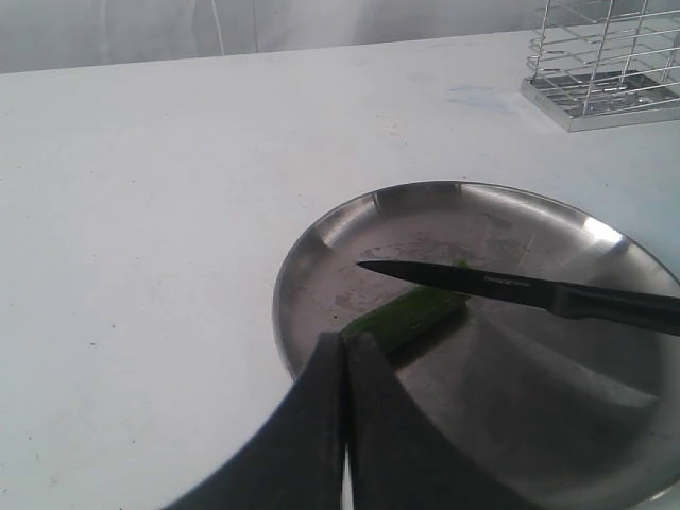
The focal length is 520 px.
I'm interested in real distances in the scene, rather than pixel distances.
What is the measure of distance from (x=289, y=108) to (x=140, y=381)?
361 millimetres

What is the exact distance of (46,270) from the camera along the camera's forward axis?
34.2 centimetres

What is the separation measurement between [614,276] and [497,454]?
0.146m

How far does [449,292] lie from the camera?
31.6 centimetres

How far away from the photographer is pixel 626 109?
542 mm

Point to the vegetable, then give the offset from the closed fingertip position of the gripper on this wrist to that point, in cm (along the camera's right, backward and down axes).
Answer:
(409,312), offset (3.9, -17.6, 1.4)

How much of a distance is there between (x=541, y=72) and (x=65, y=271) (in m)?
0.551

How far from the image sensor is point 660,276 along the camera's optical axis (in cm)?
30.6

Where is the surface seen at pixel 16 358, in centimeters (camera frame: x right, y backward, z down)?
(-17.2, -28.3, 6.8)

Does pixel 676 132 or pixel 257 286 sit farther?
pixel 676 132

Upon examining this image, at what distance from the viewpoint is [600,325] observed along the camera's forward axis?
30.6 cm

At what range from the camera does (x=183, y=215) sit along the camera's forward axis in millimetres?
398

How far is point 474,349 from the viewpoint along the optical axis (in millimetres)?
298

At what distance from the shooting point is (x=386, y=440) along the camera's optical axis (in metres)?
0.074

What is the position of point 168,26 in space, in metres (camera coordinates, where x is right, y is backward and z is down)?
(-0.218, -0.676, -0.263)

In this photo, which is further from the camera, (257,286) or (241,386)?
(257,286)

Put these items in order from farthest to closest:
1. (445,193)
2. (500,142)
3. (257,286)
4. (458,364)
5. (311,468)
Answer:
(500,142)
(445,193)
(257,286)
(458,364)
(311,468)

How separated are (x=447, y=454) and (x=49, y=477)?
0.226 m
